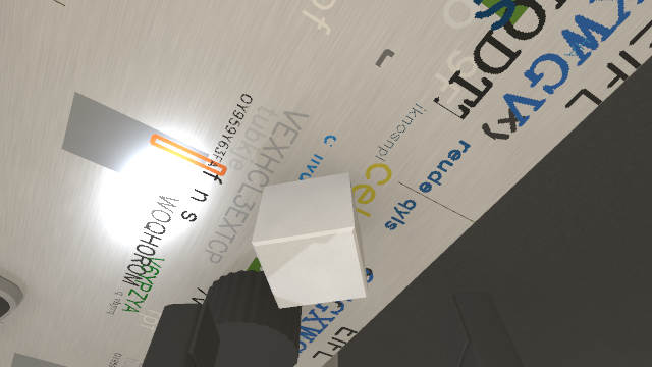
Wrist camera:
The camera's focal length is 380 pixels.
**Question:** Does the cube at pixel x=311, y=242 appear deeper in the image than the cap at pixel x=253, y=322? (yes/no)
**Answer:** No.

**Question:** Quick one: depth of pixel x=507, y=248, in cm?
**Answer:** 112.0 cm.

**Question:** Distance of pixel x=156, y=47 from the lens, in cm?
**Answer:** 12.1 cm.

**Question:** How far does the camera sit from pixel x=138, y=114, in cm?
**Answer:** 13.5 cm.

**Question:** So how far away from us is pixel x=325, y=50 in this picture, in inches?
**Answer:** 4.8 in.

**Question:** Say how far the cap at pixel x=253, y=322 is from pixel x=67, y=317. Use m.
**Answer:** 0.116 m.

